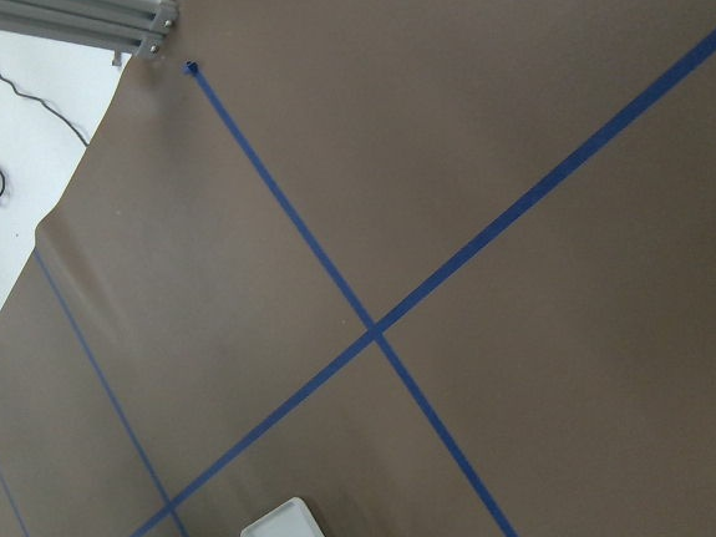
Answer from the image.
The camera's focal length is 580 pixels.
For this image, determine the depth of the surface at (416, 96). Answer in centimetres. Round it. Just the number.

45

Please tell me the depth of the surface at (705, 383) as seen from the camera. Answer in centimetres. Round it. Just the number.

36

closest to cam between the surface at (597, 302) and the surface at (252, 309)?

surface at (597, 302)

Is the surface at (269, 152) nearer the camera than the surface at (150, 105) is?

Yes

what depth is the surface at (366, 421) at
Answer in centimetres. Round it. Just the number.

52

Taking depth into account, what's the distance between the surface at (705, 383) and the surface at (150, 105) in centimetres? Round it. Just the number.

57

